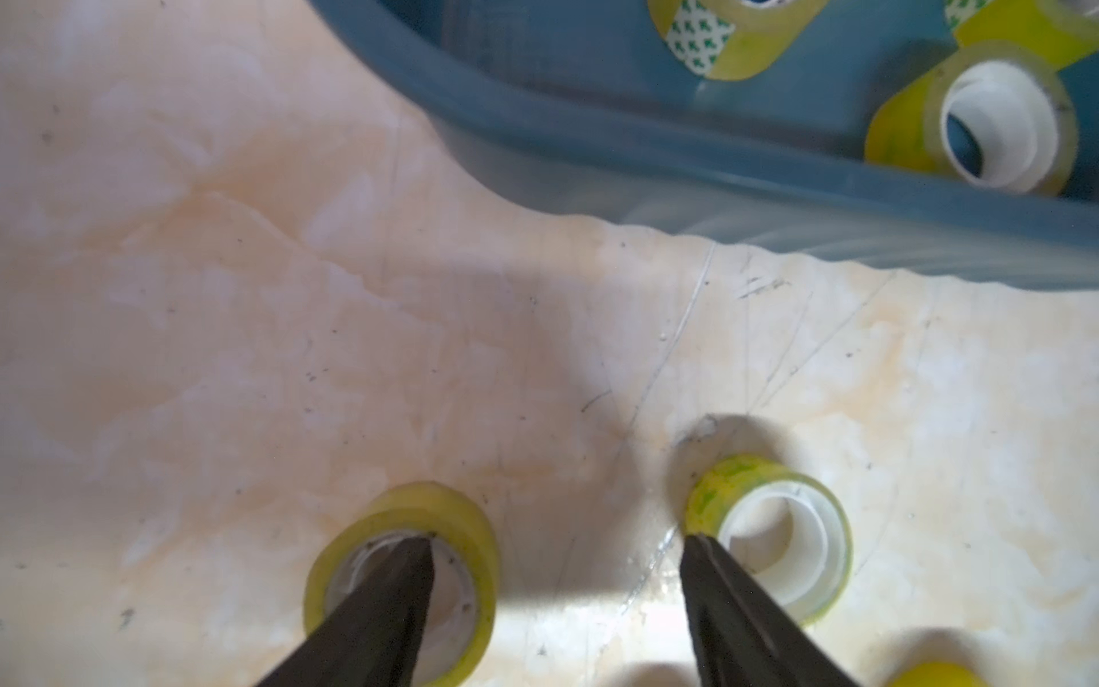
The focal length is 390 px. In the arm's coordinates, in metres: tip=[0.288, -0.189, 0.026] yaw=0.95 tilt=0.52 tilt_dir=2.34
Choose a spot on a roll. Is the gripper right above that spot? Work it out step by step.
Roll: pixel (470, 526)
Going straight down, the gripper lands at: (549, 528)
Gap right in the image ≈ -0.021 m
Gap up in the image ≈ 0.006 m
Image right, in the arm's axes = (cos(yaw), sin(yaw)) = (cos(0.95), sin(0.95)) = (0.582, 0.813)
Image up, in the arm's axes = (-sin(yaw), cos(yaw)) = (-0.813, 0.582)
Move = gap right × image right + gap up × image up = -0.021 × (0.582, 0.813) + 0.006 × (-0.813, 0.582) = (-0.017, -0.014) m
New position = tip + move = (0.288, -0.189) + (-0.017, -0.014) = (0.271, -0.203) m
Distance to move = √((-0.017)² + (-0.014)²) = 0.022 m
Lined up (within 0.02 m)? 0.022 ≥ 0.02, so no
